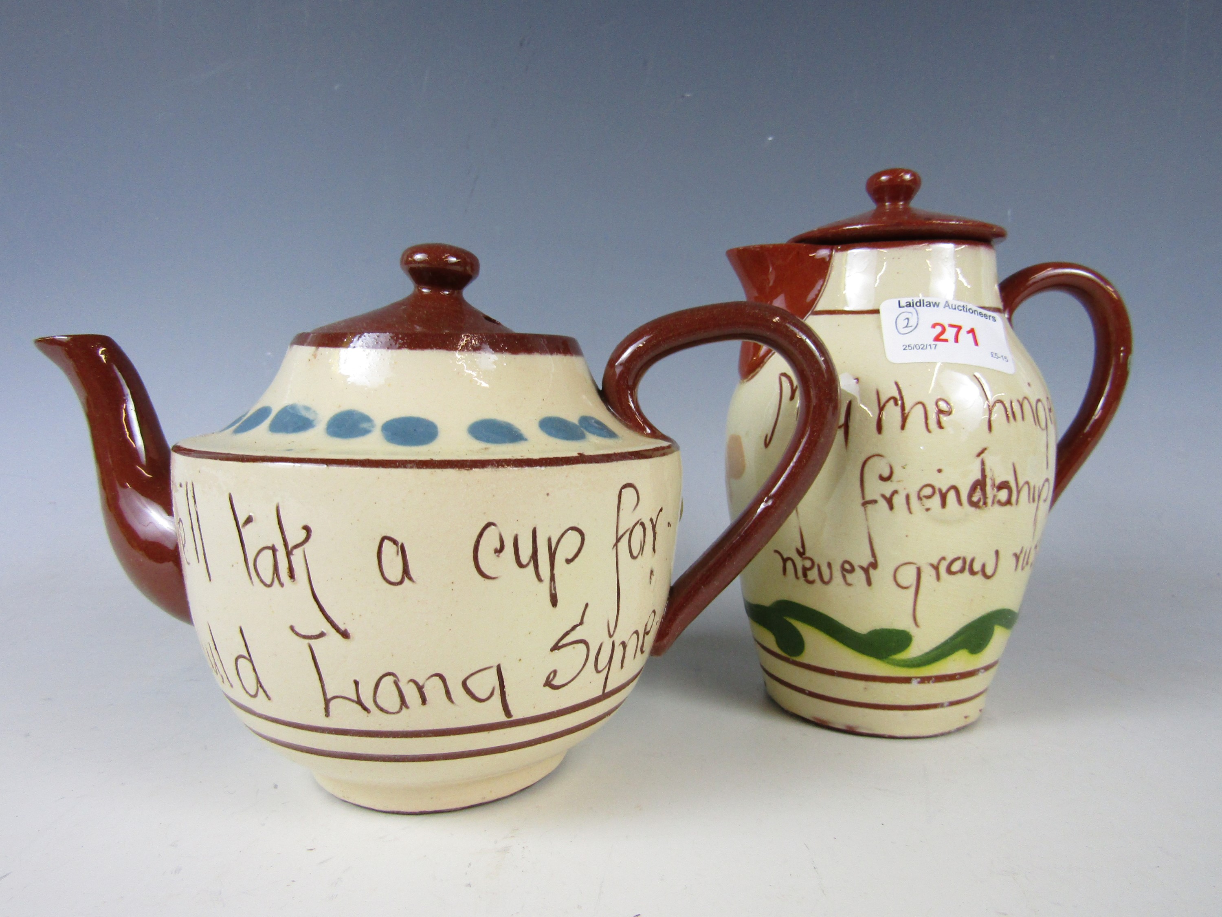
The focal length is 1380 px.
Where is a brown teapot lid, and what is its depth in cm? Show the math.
Location: (435, 313)
Endpoints: (293, 338), (574, 340)
Apparent span = sqrt((574 - 293)^2 + (340 - 338)^2) = 281 px
Real span: about 6.9 cm
Depth = focal length * real span / apparent span = 1380 * 6.9 / 281 = 33.9 cm
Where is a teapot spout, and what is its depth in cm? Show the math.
Location: (127, 464)
Endpoints: (86, 334), (181, 620)
Apparent span = sqrt((181 - 86)^2 + (620 - 334)^2) = 301 px
Real span: about 7.7 cm
Depth = focal length * real span / apparent span = 1380 * 7.7 / 301 = 35.3 cm
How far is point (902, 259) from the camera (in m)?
0.387
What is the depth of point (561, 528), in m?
0.319
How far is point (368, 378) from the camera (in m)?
0.328
